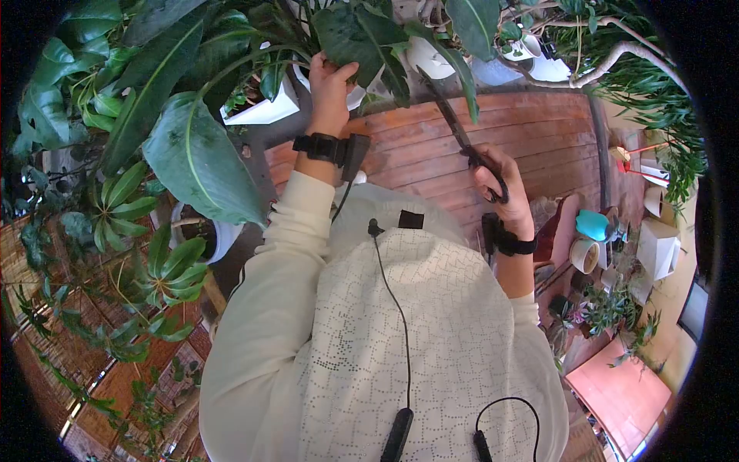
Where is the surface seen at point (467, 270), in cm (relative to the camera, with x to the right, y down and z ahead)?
(15.4, 5.3, 29.3)

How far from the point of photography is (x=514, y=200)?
0.873 ft

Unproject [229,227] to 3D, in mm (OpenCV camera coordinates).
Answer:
(-668, -22, 1141)

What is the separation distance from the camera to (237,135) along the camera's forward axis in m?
1.298

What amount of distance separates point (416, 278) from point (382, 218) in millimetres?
134

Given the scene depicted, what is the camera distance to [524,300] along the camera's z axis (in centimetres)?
30.6

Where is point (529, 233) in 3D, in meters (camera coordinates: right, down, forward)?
(0.262, 0.003, 0.282)

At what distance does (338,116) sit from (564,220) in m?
1.152

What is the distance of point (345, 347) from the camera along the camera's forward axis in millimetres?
170

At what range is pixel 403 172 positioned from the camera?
1.294 metres

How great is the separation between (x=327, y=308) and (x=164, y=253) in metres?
0.632

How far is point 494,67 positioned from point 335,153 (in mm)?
1318

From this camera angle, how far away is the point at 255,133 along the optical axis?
1323 mm

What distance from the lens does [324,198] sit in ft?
1.090

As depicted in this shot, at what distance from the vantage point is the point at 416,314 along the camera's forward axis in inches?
8.54

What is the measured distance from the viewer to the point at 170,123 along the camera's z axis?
0.743 feet

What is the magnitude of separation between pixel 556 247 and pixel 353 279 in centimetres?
117.5
